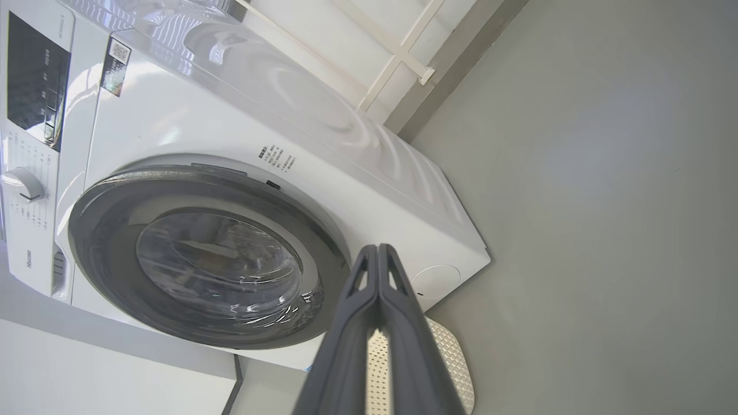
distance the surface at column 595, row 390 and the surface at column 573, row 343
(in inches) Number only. 2.4
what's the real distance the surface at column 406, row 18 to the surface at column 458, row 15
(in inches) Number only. 7.5
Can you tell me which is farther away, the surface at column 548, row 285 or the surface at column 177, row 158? surface at column 548, row 285
